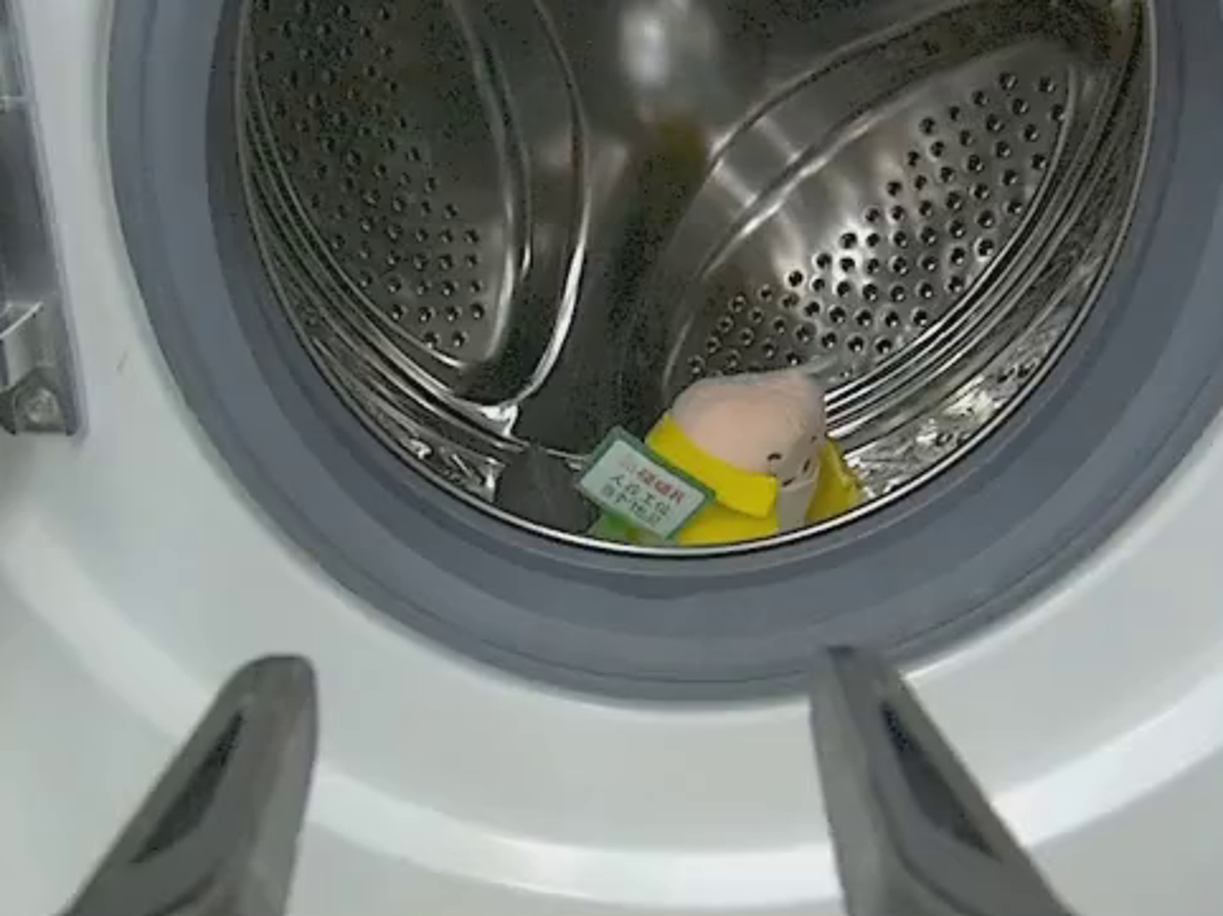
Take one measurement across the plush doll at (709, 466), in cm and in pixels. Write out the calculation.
Physical size: about 10.3 cm
Endpoints: (596, 500), (824, 432)
Size in the image = sqrt((824 - 596)^2 + (500 - 432)^2) = 238 px
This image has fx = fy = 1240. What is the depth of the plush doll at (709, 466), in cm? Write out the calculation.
Distance = focal length * physical size / size in the image = 1240 * 10.3 / 238 = 53.7 cm
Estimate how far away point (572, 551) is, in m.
0.495
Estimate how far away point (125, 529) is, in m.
0.415
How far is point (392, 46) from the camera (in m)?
0.427
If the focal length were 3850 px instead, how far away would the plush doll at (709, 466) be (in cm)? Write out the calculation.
Distance = focal length * physical size / size in the image = 3850 * 10.3 / 238 = 166.6 cm
